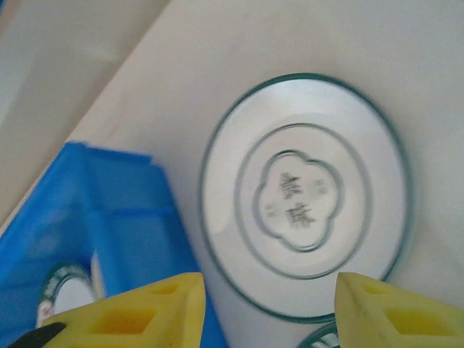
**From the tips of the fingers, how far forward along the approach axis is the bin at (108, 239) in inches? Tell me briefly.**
Roughly 4.9 inches ahead of the tips.

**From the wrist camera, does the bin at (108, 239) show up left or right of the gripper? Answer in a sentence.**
I'm going with left.

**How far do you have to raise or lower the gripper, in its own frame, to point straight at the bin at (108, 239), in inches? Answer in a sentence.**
The gripper should go 3.3 inches down.

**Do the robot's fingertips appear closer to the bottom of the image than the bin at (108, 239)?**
Yes.

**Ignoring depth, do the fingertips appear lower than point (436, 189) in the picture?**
Yes.

